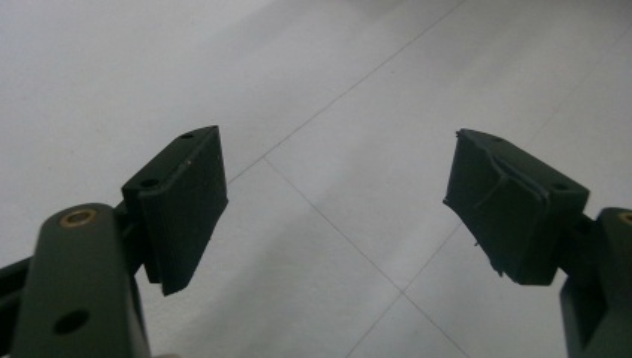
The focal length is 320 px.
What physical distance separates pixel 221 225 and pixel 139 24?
156mm

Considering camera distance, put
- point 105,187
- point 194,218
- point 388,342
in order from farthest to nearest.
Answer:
point 105,187 > point 388,342 > point 194,218

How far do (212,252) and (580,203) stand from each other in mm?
129

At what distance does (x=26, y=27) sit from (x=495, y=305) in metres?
0.310

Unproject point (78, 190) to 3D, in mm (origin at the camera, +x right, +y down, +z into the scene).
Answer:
(-114, 6, 154)

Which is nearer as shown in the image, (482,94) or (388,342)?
(388,342)

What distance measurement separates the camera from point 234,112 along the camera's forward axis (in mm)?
178

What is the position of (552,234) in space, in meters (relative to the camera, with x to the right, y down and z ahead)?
(0.054, 0.013, 0.073)

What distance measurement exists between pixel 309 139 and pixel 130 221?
0.108 m

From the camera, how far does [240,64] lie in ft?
0.637

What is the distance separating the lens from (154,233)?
7.5cm

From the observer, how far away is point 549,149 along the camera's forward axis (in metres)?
0.169

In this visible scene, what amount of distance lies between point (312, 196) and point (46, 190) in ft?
0.418

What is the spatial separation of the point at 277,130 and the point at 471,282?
4.63 inches

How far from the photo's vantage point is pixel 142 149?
16.6 centimetres

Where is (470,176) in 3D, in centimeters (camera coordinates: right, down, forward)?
(4.6, 0.0, 9.4)

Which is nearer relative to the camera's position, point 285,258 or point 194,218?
point 194,218

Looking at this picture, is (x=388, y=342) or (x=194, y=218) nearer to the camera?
(x=194, y=218)

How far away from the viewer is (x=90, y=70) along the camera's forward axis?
19.0 cm

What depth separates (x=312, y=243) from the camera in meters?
0.145

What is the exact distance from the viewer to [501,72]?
0.192 meters

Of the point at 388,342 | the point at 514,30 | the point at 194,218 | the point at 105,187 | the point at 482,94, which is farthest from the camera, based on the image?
the point at 514,30

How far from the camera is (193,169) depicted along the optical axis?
8.7 cm
